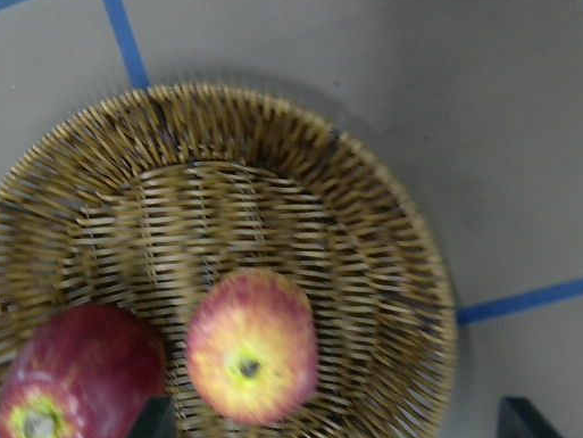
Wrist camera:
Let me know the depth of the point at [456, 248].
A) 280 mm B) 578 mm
A
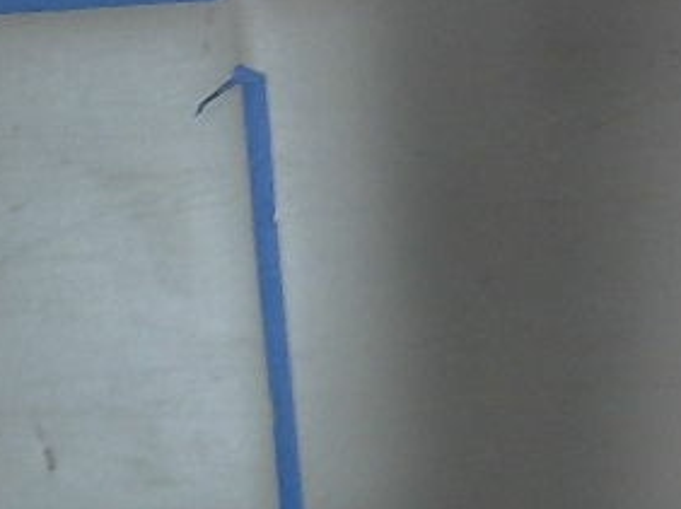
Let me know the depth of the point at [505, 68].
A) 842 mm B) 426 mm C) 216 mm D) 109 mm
B
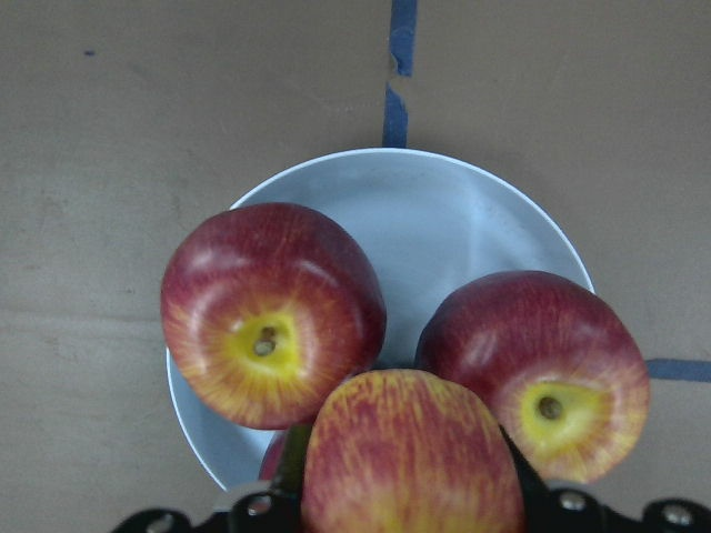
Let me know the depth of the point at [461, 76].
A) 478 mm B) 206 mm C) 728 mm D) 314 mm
B
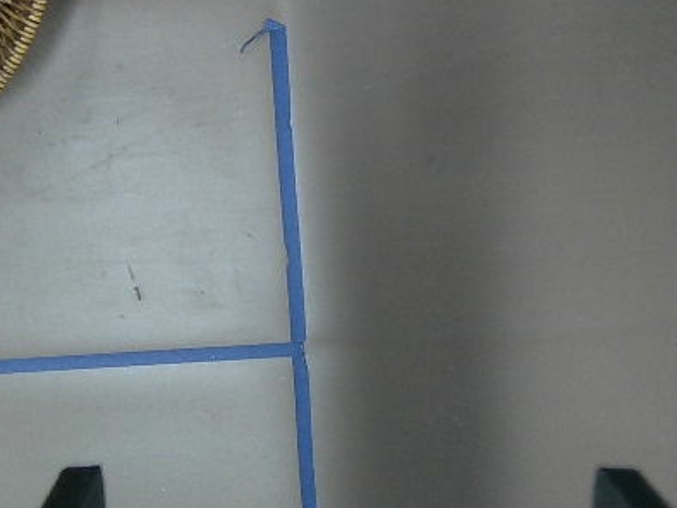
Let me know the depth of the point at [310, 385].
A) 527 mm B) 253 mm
A
